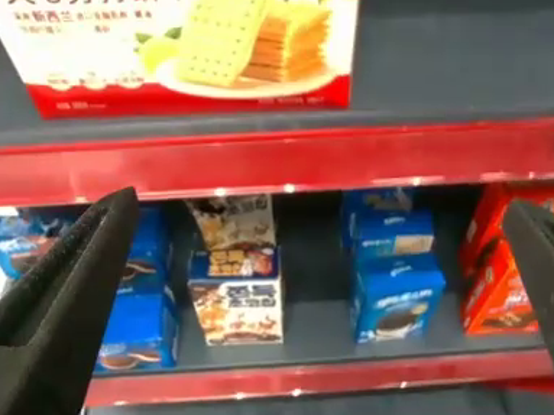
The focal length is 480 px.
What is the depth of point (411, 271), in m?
0.57
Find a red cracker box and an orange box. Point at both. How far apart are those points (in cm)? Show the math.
Red cracker box: pixel (130, 41), depth ≈ 27.6 cm
Orange box: pixel (496, 304), depth ≈ 59.5 cm
Gap across the image ≈ 40.9 cm
Depth gap = 59.5 - 27.6 = 31.9 cm
Total distance = √(gap across the image² + depth gap²) = √(40.9² + 31.9²) = 51.9 cm
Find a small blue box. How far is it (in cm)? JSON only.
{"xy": [401, 282], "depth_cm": 56.4}
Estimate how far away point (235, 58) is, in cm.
28.7
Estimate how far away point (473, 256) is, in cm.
67.2
